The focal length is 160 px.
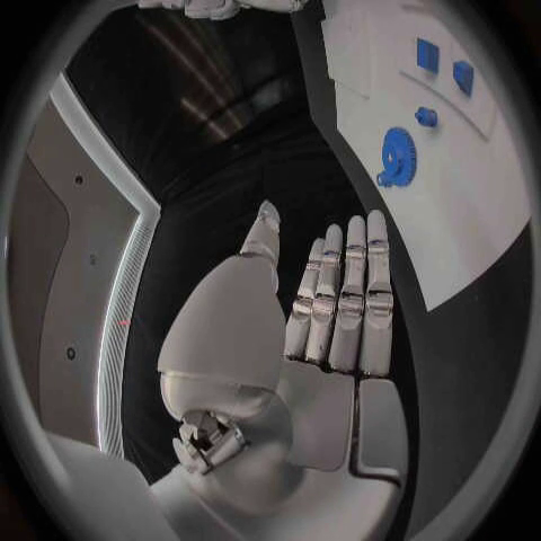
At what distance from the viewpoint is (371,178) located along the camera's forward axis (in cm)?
23.0

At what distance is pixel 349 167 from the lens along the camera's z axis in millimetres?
316

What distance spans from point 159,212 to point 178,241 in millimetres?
695

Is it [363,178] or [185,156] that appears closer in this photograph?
[363,178]

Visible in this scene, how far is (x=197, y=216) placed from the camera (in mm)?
1118

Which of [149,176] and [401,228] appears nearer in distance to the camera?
[401,228]

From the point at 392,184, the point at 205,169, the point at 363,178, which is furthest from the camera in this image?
the point at 205,169

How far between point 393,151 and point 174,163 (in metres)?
1.638

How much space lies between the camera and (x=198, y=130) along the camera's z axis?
3.161 ft

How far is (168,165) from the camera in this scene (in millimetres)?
1135

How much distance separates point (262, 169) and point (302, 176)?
323 mm

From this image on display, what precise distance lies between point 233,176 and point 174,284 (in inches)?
31.86

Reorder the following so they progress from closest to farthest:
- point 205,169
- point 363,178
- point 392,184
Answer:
point 392,184 < point 363,178 < point 205,169

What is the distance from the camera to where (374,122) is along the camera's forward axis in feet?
0.514

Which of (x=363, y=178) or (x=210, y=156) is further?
(x=210, y=156)

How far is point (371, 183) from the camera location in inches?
9.40

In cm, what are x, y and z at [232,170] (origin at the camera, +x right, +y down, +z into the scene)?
(-33.4, -66.9, 115.4)

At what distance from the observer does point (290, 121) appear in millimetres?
994

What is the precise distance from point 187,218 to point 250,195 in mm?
616

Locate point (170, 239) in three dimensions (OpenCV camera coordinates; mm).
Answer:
(-903, -222, 1172)

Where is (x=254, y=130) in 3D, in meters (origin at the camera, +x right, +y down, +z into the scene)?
(-0.151, -0.911, 1.040)

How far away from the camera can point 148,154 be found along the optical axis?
3.251 feet

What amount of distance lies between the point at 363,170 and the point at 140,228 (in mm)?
1844
